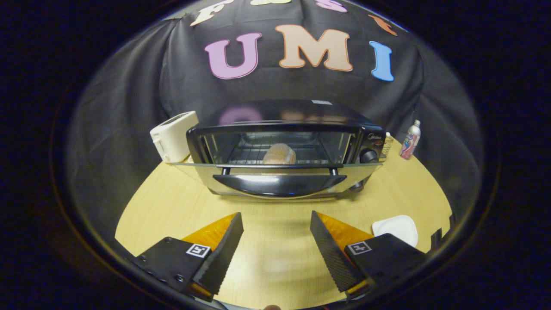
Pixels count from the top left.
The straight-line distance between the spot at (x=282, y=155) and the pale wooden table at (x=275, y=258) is 8.6 in.
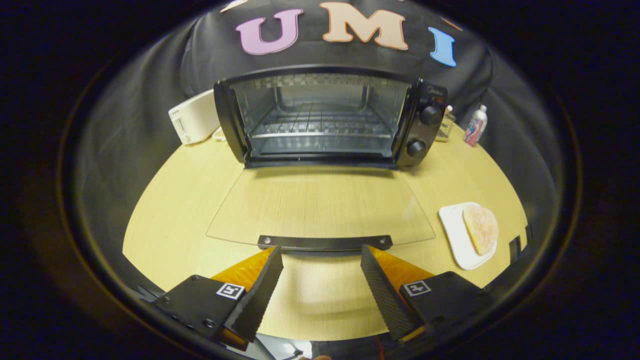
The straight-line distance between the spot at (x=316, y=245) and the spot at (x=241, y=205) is 6.2 in.
